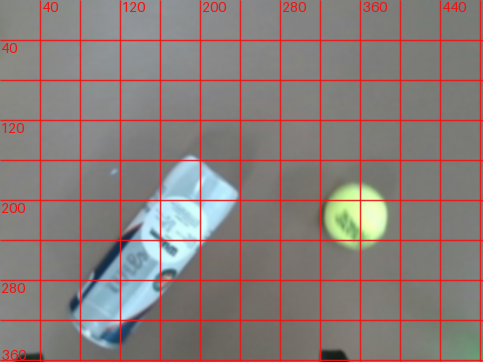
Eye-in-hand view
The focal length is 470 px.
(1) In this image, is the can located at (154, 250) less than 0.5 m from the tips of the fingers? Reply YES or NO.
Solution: YES
